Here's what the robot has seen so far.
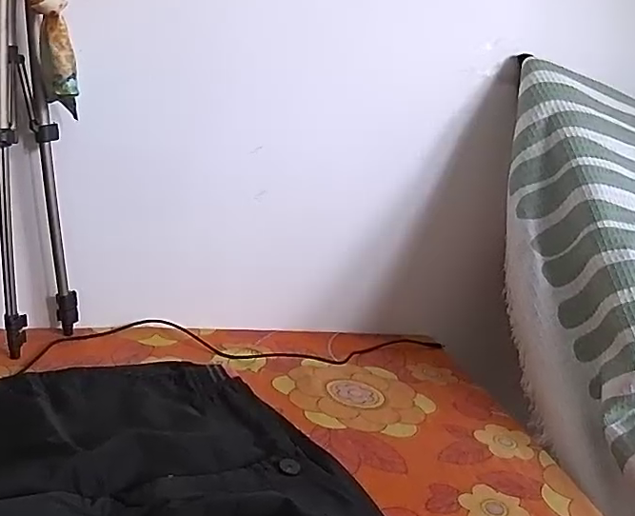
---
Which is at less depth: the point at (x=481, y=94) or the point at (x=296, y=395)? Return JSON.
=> {"estimate": "point at (x=296, y=395)"}
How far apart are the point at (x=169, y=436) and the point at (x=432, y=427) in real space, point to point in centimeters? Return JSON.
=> {"estimate_cm": 26.2}
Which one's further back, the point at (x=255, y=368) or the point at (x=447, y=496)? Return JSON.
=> {"estimate": "point at (x=255, y=368)"}
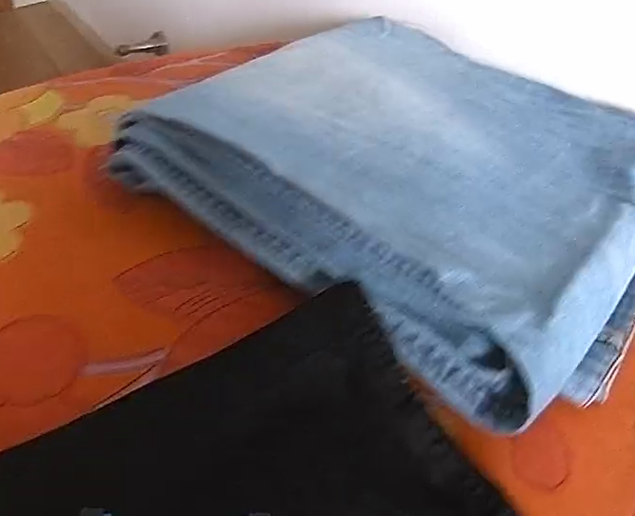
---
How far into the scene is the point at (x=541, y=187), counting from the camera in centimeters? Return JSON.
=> {"estimate_cm": 25.5}
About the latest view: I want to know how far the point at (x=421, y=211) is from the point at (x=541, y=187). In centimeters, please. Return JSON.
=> {"estimate_cm": 7.4}
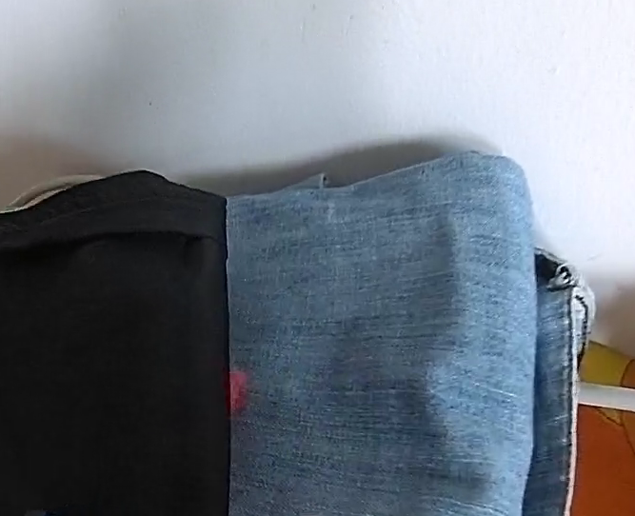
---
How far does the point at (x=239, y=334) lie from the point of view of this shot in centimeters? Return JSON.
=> {"estimate_cm": 15.0}
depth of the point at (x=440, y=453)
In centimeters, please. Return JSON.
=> {"estimate_cm": 11.4}
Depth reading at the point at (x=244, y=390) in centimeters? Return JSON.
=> {"estimate_cm": 14.0}
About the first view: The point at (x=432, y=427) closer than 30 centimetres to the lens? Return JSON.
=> {"estimate": false}
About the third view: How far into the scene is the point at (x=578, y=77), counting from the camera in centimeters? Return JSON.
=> {"estimate_cm": 13.1}
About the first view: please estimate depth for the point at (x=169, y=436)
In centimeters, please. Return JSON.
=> {"estimate_cm": 43.0}
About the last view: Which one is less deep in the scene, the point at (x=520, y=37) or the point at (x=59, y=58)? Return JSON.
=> {"estimate": "point at (x=520, y=37)"}
